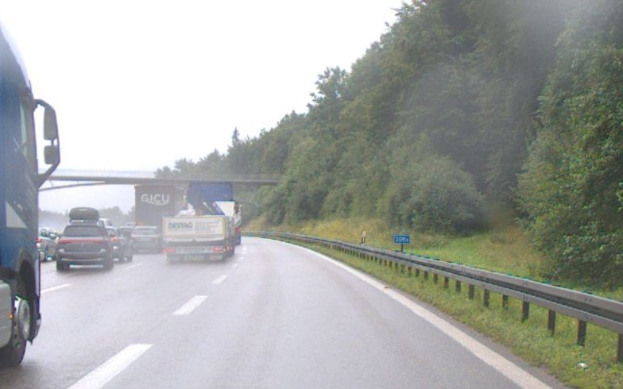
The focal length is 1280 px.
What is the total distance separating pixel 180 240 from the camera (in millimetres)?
53877

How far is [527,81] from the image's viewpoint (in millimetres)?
70254

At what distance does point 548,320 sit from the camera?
19531 millimetres

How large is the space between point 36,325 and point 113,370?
149cm

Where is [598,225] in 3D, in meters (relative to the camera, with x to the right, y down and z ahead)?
(7.71, 0.78, 34.24)

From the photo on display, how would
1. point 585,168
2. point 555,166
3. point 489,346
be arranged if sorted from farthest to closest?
point 555,166 > point 585,168 > point 489,346

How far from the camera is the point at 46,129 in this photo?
14973 millimetres

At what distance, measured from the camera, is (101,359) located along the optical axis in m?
14.6

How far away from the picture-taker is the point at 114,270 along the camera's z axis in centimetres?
5291

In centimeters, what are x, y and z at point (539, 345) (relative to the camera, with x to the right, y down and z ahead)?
(277, 175, 1545)

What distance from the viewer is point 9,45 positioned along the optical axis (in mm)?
13699

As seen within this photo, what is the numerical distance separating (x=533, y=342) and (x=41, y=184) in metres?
6.35

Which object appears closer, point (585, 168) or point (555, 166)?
point (585, 168)

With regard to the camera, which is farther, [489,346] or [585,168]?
[585,168]

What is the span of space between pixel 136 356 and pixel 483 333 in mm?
5748

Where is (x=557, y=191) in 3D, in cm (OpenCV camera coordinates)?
(694, -7, 3599)

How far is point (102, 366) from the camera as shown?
1419 cm

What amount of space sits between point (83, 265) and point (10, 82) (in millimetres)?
31281

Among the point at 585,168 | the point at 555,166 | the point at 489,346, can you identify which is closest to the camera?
the point at 489,346

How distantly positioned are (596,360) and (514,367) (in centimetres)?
95

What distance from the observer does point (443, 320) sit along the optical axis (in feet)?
69.2

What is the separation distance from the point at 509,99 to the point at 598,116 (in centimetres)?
3994
